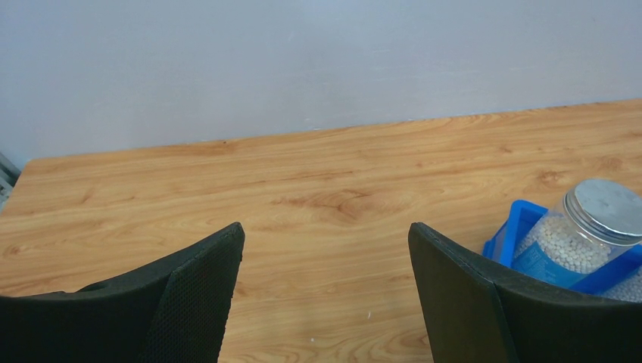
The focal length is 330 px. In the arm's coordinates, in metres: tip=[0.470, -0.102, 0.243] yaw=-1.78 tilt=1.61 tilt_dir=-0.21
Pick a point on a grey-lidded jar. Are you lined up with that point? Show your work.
Grey-lidded jar: pixel (587, 230)
Where the gripper would land if it went straight down: (323, 359)
Error right in the picture ≈ 0.202 m
Error up in the picture ≈ 0.059 m
Picture right, in the arm's axes = (cos(yaw), sin(yaw)) = (cos(-1.78), sin(-1.78)) = (-0.208, -0.978)
Picture up, in the arm's axes = (-sin(yaw), cos(yaw)) = (0.978, -0.208)
Move = error right × picture right + error up × picture up = 0.202 × (-0.208, -0.978) + 0.059 × (0.978, -0.208) = (0.016, -0.210) m
New position = tip + move = (0.470, -0.102) + (0.016, -0.210) = (0.486, -0.312) m
Length of the move = √(0.016² + (-0.210)²) = 0.211 m
Lined up (within 0.02 m)? 0.211 ≥ 0.02, so no
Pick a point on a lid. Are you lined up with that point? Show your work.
Lid: pixel (605, 206)
Where the gripper would land if it went straight down: (323, 359)
Error right in the picture ≈ 0.215 m
Error up in the picture ≈ 0.073 m
Picture right, in the arm's axes = (cos(yaw), sin(yaw)) = (cos(-1.78), sin(-1.78)) = (-0.208, -0.978)
Picture up, in the arm's axes = (-sin(yaw), cos(yaw)) = (0.978, -0.208)
Move = error right × picture right + error up × picture up = 0.215 × (-0.208, -0.978) + 0.073 × (0.978, -0.208) = (0.027, -0.225) m
New position = tip + move = (0.470, -0.102) + (0.027, -0.225) = (0.497, -0.327) m
Length of the move = √(0.027² + (-0.225)²) = 0.227 m
Lined up (within 0.02 m)? 0.227 ≥ 0.02, so no
